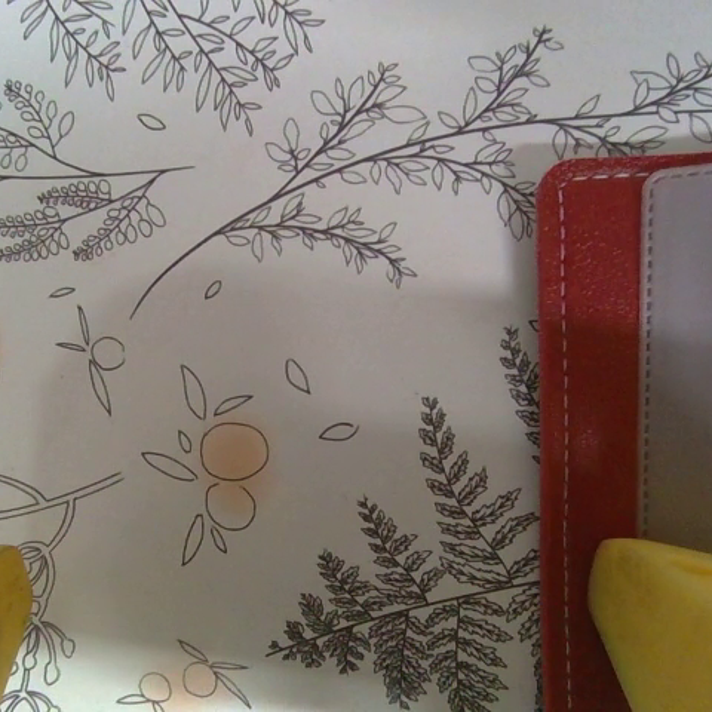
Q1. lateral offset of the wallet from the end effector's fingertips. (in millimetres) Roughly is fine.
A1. 52 mm right

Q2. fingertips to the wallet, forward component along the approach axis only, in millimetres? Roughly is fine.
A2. ~17 mm

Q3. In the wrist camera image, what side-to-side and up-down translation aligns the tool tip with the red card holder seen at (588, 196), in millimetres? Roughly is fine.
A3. 42 mm right, 55 mm up

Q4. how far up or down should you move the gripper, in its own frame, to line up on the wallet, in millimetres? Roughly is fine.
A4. 49 mm up

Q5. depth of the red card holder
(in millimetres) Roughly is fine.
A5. ~88 mm

